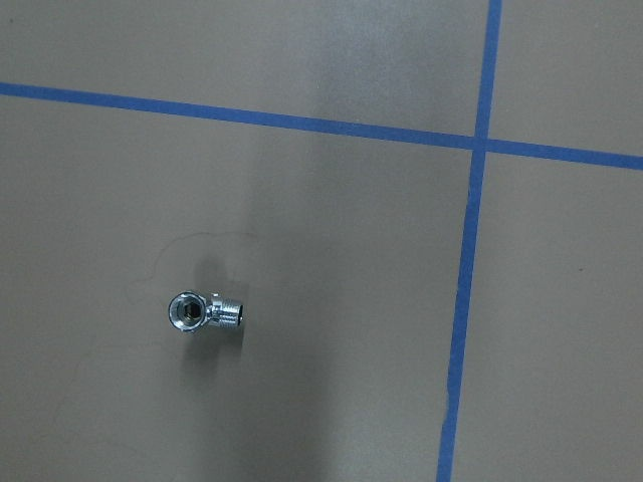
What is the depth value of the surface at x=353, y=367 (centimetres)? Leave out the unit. 34
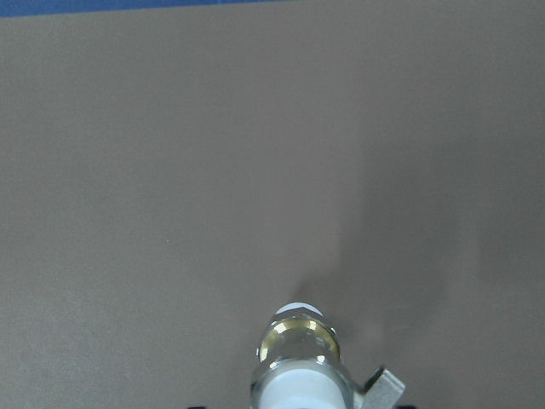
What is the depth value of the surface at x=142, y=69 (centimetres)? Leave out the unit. 22
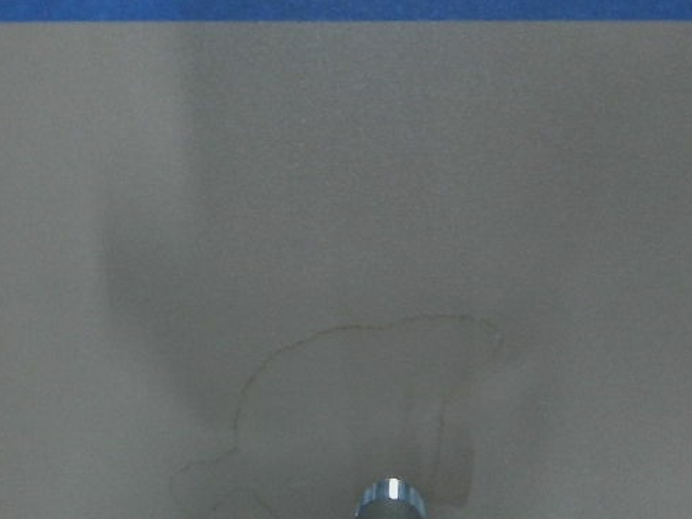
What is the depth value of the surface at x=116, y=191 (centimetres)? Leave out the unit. 19
